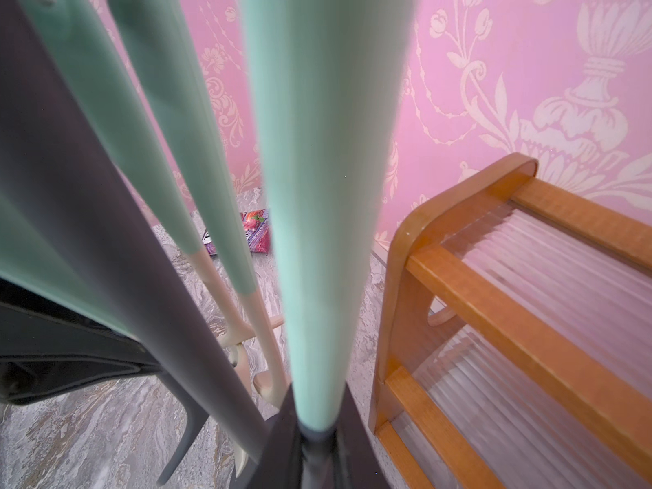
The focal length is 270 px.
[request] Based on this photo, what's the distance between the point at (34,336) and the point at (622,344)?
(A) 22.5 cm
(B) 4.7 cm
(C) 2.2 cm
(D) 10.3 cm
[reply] A
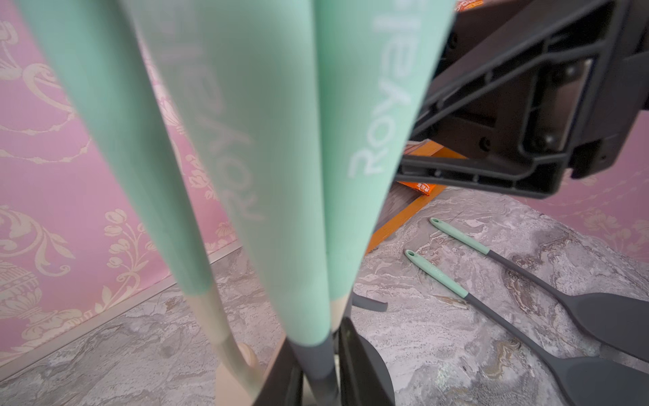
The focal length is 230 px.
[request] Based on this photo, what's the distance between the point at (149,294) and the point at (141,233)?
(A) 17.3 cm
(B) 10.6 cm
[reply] B
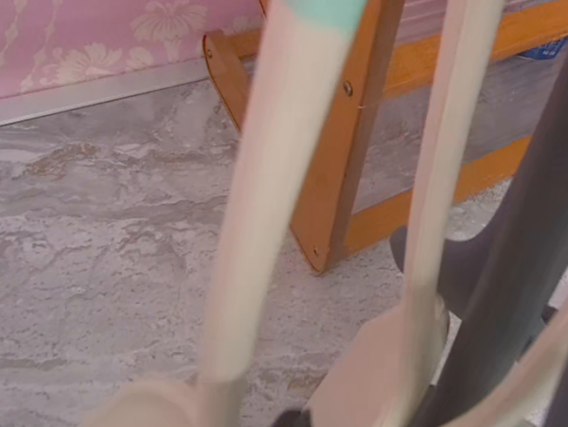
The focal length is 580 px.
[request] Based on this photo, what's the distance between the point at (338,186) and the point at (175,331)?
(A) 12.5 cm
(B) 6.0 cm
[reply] A
